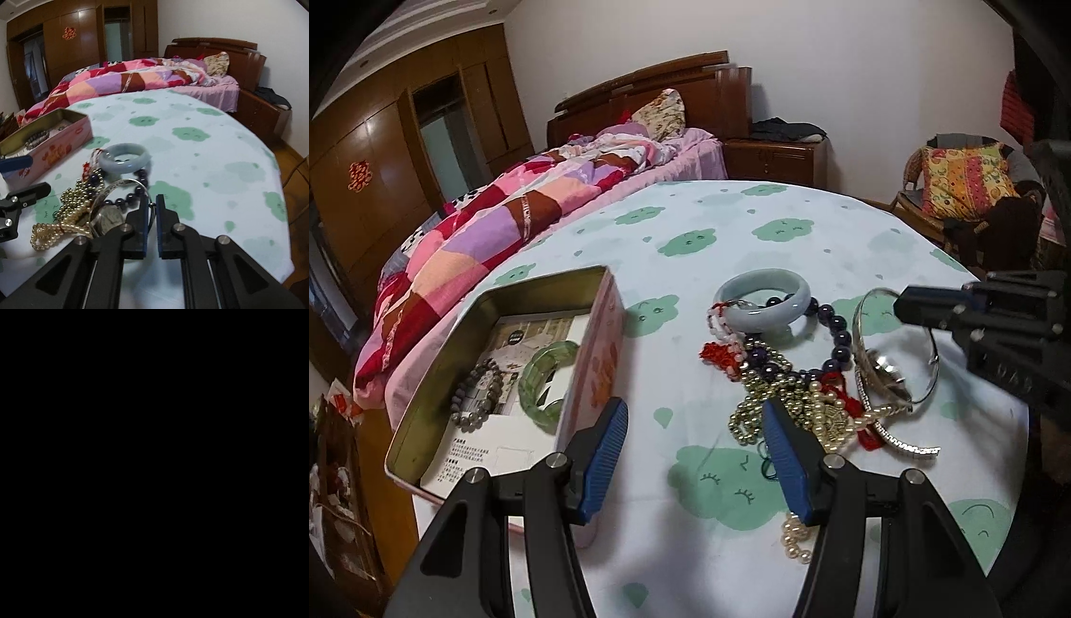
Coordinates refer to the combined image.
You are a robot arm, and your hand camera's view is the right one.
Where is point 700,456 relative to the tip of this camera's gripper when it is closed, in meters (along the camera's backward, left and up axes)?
(-0.021, -0.004, -0.036)

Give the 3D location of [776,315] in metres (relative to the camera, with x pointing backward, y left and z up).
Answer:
(-0.188, -0.055, 0.008)

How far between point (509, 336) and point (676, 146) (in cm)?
149.2

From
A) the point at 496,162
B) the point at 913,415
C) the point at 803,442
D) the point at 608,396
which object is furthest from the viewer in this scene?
the point at 496,162

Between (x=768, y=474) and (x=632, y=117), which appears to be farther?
(x=632, y=117)

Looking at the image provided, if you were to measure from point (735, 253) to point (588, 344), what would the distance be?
0.184 metres

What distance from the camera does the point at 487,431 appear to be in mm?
170

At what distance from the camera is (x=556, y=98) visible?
2087 mm

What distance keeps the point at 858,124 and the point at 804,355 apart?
1.864 metres

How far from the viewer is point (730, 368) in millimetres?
184

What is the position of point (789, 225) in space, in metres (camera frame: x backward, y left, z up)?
(-0.313, -0.112, 0.119)

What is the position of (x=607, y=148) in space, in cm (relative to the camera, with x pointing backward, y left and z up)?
(-126.7, 44.4, 92.7)

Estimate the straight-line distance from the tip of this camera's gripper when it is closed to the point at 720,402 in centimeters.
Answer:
4.9

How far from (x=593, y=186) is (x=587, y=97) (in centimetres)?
170.7

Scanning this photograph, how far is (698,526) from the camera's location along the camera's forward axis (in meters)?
0.122

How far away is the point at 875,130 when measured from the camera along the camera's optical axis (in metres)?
1.201

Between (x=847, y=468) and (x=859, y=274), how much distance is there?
0.216 m

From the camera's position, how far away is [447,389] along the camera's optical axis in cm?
18.0

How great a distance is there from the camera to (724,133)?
1.495m

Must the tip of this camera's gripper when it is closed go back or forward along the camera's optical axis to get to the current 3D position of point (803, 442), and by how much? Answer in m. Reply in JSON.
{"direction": "back", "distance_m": 0.044}

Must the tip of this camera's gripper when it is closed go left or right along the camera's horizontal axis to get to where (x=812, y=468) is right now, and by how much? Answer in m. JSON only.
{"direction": "right", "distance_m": 0.035}

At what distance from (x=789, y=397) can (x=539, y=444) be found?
0.161 meters

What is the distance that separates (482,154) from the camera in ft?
7.023

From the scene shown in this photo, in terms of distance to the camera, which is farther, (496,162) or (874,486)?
(496,162)

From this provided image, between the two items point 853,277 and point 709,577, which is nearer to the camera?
point 709,577

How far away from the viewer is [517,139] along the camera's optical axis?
97.39 inches

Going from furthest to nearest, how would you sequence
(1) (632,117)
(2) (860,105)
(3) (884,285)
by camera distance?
(1) (632,117) → (2) (860,105) → (3) (884,285)
